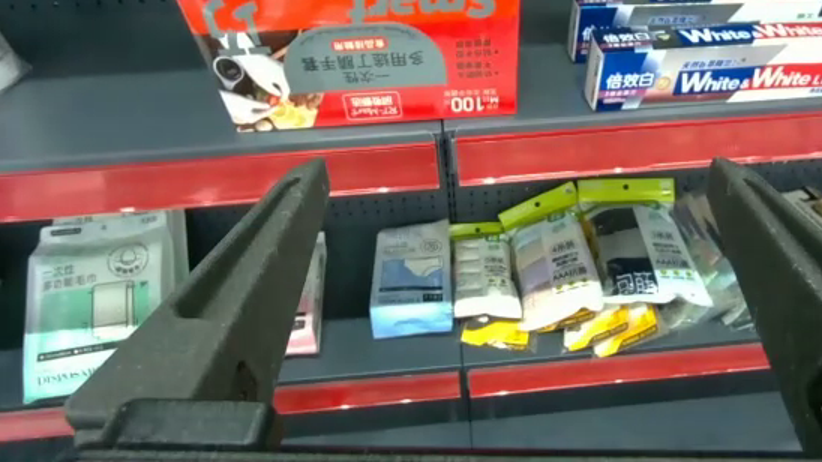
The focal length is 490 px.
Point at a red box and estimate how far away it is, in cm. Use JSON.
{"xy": [353, 35], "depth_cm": 35.4}
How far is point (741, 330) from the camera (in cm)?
77.1
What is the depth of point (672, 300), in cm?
71.2
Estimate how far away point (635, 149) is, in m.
0.419
